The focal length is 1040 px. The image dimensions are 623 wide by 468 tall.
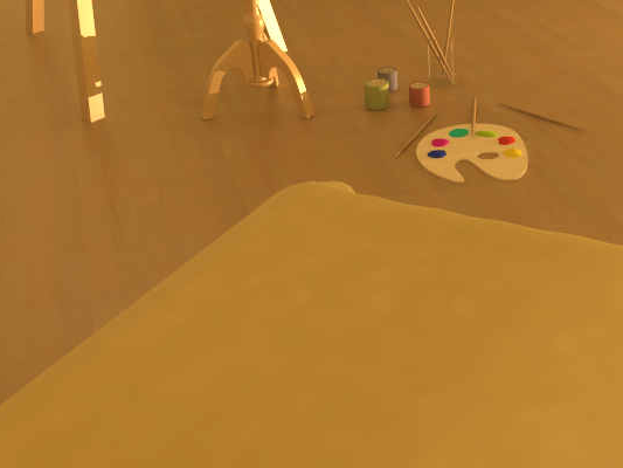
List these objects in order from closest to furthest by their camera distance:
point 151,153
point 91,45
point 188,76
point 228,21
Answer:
1. point 151,153
2. point 91,45
3. point 188,76
4. point 228,21

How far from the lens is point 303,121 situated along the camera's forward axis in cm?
300

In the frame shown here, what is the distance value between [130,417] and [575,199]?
1548mm

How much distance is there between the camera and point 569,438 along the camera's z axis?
1.06 metres

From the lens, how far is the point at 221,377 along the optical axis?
47.7 inches

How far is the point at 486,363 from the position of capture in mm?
1185

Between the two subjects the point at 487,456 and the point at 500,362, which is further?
the point at 500,362

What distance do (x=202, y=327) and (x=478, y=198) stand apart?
131cm

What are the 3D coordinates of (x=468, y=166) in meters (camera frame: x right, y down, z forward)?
(0.40, -0.17, 2.64)

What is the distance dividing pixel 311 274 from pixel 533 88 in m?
1.89

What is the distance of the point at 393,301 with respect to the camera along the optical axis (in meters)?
1.32

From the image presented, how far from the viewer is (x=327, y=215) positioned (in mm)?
1540

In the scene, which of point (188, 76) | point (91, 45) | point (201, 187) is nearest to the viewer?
point (201, 187)

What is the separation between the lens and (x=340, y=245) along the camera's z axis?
1458mm

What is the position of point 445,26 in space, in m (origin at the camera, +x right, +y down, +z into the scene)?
(0.48, -0.75, 3.69)

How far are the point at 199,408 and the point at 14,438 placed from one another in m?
0.20

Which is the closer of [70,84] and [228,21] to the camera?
[70,84]

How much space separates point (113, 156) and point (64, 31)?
1305 millimetres

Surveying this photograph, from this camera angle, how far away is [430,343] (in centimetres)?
123

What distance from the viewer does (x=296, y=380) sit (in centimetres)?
119

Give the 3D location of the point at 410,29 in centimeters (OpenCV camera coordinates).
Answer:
(36, -73, 368)

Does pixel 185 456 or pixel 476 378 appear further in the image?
pixel 476 378

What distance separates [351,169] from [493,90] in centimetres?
66
